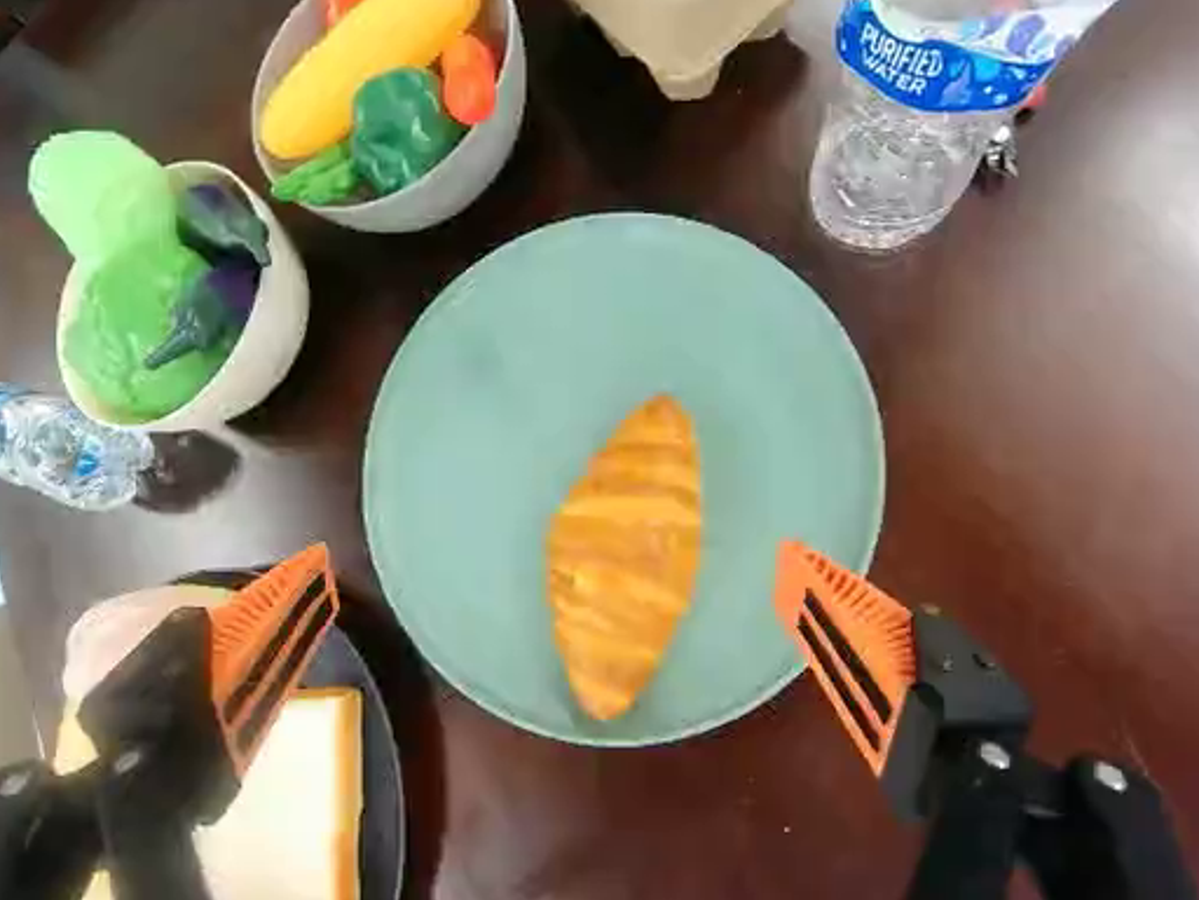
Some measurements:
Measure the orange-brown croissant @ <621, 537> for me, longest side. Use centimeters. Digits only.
12.7
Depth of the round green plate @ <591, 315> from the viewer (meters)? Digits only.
0.294
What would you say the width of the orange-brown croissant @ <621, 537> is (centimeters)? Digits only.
6.4
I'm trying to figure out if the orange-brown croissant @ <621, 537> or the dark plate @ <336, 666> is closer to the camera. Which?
orange-brown croissant
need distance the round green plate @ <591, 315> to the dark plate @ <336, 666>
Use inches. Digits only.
9.3
